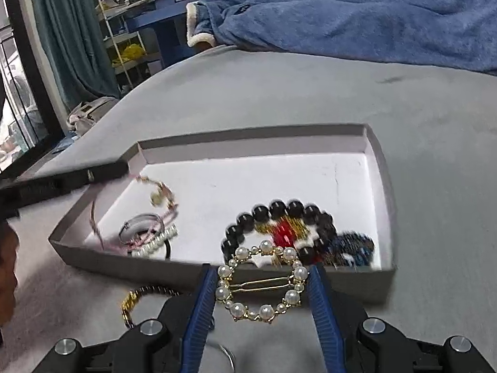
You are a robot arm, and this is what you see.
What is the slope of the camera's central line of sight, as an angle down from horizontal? Approx. 34 degrees.
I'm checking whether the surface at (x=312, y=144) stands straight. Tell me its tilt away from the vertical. Approx. 12 degrees.
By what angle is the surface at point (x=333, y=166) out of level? Approx. 2 degrees.
